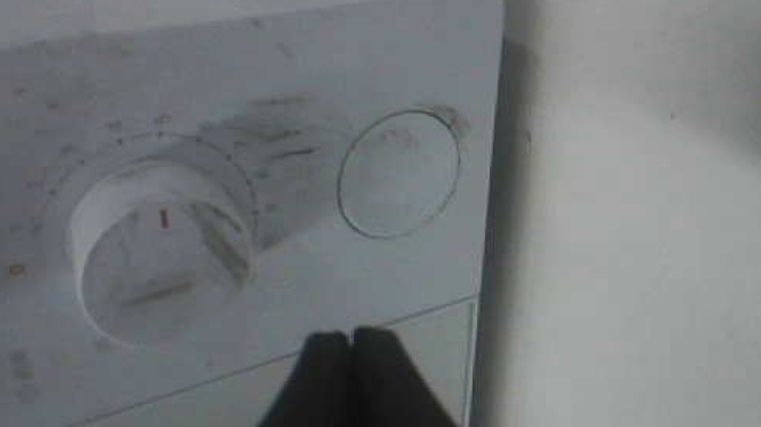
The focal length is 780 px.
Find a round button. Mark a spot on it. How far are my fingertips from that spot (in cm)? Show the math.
Where the fingertips would meet: pixel (346, 389), depth ≈ 12.0 cm
Round button: pixel (396, 173), depth ≈ 19.8 cm
Ahead = object depth - fingertip depth = 19.8 - 12.0 = 7.8 cm
Right of the fingertips ≈ 1.3 cm
Down from the fingertips ≈ -3.5 cm
Distance = sqrt(ahead^2 + right^2 + down^2) = sqrt(7.8^2 + 1.3^2 + (-3.5)^2) = 8.6 cm
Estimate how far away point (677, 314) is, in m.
0.185
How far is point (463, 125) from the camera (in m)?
0.202
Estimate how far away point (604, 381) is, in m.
0.214
